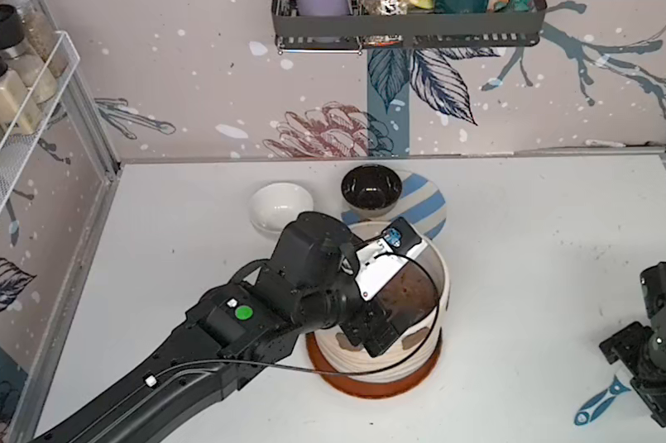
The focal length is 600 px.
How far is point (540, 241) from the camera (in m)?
1.105
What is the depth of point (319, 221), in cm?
59.2
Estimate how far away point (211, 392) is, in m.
0.501
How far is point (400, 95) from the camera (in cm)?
119.6
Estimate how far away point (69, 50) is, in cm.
93.3
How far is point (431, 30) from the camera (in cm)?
90.1
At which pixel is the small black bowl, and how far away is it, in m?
(371, 188), 1.137 m
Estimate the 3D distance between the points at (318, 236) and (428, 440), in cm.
46.5
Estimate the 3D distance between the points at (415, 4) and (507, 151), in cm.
49.1
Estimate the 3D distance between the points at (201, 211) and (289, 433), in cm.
47.1
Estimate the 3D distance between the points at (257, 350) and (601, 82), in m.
0.947
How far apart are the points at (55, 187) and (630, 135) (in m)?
1.141
